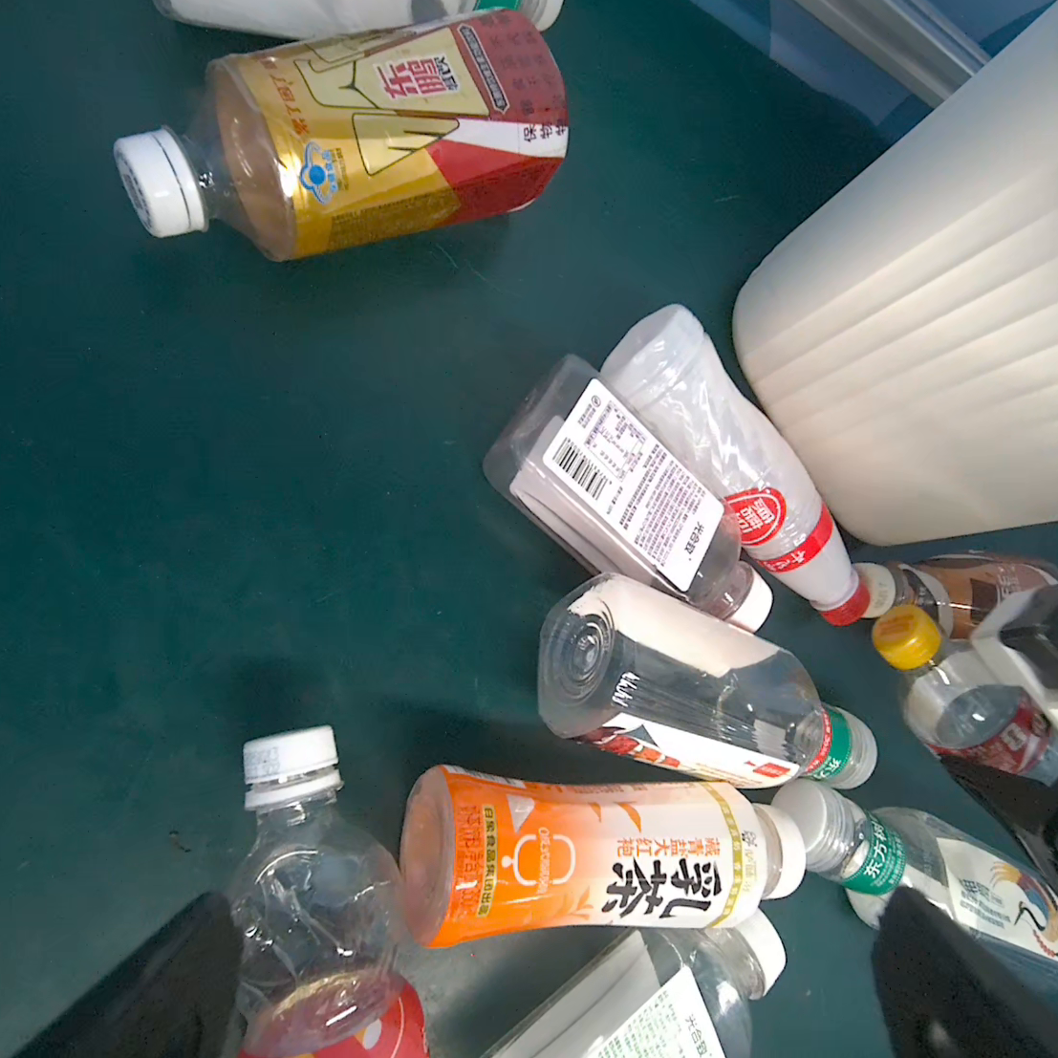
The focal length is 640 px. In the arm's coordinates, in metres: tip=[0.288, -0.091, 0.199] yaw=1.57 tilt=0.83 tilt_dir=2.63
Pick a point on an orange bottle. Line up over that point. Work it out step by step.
Orange bottle: at (519, 856)
Where the gripper would land: (340, 799)
Error right in the image ~ 0.057 m
Error up in the image ~ -0.020 m
Image right, in the arm's axes = (cos(yaw), sin(yaw)) = (cos(1.57), sin(1.57)) = (0.001, 1.000)
Image up, in the arm's axes = (-sin(yaw), cos(yaw)) = (-1.000, 0.001)
Move = error right * image right + error up * image up = 0.057 * (0.001, 1.000) + (-0.020) * (-1.000, 0.001) = (0.020, 0.057) m
Goal = tip + move = (0.288, -0.091) + (0.020, 0.057) = (0.308, -0.034) m
Length of the move = sqrt(0.020**2 + 0.057**2) = 0.060 m
Lined up already (within 0.02 m)? 0.060 >= 0.02, so no
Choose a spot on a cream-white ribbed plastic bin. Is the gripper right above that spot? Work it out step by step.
Cream-white ribbed plastic bin: at (990, 375)
Where the gripper would land: (340, 799)
Error right in the image ~ 0.264 m
Error up in the image ~ 0.167 m
Image right, in the arm's axes = (cos(yaw), sin(yaw)) = (cos(1.57), sin(1.57)) = (0.001, 1.000)
Image up, in the arm's axes = (-sin(yaw), cos(yaw)) = (-1.000, 0.001)
Move = error right * image right + error up * image up = 0.264 * (0.001, 1.000) + 0.167 * (-1.000, 0.001) = (-0.167, 0.264) m
Goal = tip + move = (0.288, -0.091) + (-0.167, 0.264) = (0.121, 0.173) m
Length of the move = sqrt((-0.167)**2 + 0.264**2) = 0.312 m
Lined up (within 0.02 m)? 0.312 >= 0.02, so no
